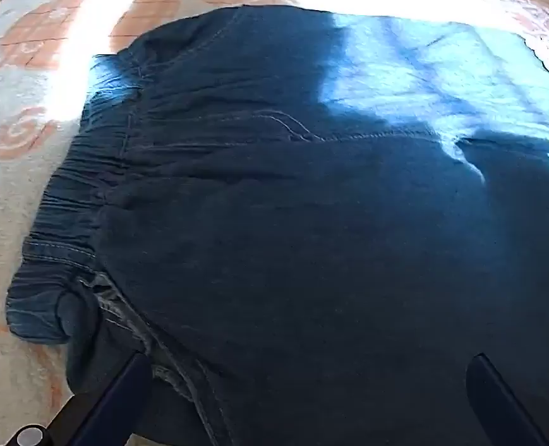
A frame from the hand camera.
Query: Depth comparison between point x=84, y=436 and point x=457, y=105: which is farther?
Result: point x=457, y=105
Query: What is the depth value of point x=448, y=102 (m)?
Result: 0.257
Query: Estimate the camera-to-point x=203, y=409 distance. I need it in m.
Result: 0.127
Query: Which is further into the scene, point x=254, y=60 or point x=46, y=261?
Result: point x=254, y=60
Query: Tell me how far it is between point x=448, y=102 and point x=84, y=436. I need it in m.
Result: 0.288
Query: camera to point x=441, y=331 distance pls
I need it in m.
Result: 0.156
